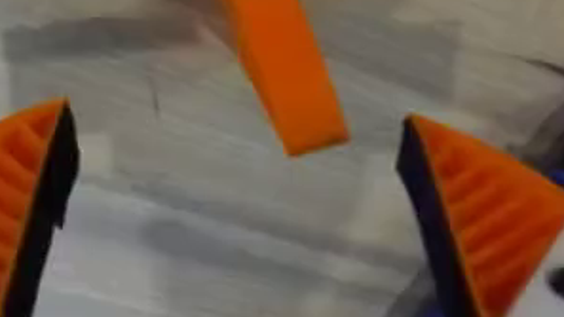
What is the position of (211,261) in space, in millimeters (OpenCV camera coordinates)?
(-33, 48, 329)

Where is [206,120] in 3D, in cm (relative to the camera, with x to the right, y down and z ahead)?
(-3.2, -1.6, 29.3)

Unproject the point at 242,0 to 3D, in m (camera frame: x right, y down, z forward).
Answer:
(-0.013, -0.052, 0.224)

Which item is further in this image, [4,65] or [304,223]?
[304,223]

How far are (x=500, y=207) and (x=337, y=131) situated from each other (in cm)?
8.3

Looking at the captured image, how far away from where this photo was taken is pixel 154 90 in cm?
28.0

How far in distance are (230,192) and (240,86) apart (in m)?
0.05

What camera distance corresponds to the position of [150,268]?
12.68 inches

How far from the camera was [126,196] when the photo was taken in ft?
0.98

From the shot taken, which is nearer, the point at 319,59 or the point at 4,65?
the point at 319,59

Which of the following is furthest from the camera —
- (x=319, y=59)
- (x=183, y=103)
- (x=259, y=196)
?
(x=259, y=196)

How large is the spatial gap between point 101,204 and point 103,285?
0.144 feet

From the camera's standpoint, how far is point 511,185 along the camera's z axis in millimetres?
135

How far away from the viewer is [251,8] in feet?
0.72

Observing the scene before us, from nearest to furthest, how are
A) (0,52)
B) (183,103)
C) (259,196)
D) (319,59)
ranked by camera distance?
(319,59) < (0,52) < (183,103) < (259,196)

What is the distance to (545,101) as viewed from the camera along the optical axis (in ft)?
1.09

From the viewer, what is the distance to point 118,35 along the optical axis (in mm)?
265

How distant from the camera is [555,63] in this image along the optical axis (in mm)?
325

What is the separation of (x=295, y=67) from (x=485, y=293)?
0.11 m

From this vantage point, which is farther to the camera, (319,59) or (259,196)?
(259,196)

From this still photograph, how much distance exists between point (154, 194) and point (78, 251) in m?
0.04

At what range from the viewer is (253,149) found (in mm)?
305

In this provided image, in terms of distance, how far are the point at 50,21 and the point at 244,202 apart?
0.12 metres
